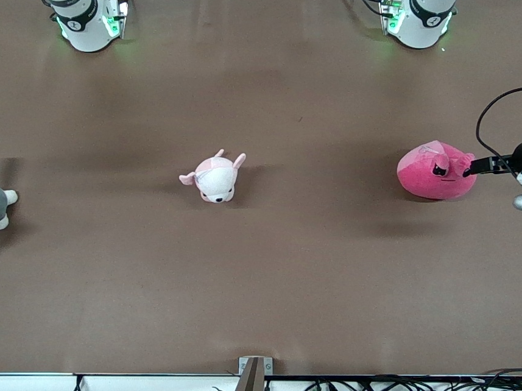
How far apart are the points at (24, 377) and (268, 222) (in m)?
0.70
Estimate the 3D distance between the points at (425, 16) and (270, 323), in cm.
96.0
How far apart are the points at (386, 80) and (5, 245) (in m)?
1.19
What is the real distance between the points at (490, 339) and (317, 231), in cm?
48.4
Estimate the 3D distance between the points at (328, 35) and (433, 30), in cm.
31.8
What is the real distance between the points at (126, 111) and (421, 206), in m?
0.89
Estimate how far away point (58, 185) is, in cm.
113.5
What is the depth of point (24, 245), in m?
1.07
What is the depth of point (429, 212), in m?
1.09
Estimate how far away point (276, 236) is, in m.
1.07
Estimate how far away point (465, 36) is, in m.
1.29
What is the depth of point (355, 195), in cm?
110.9
